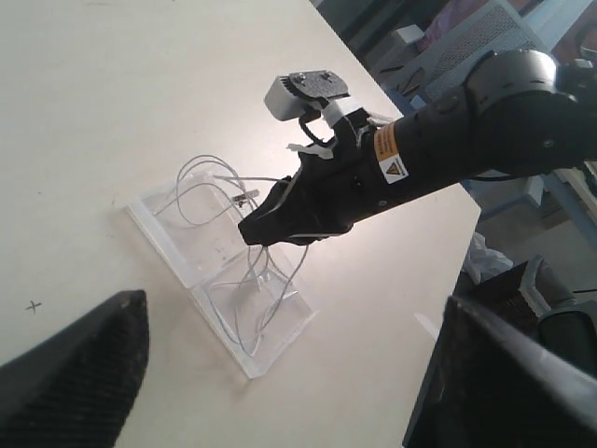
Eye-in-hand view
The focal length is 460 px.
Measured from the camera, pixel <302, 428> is 398 mm away.
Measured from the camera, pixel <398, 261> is 616 mm away.
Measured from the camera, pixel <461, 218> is 801 mm away.
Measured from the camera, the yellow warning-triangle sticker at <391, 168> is 301 mm away.
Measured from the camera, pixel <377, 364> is 493 mm away.
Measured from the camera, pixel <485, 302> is 1963 mm away.
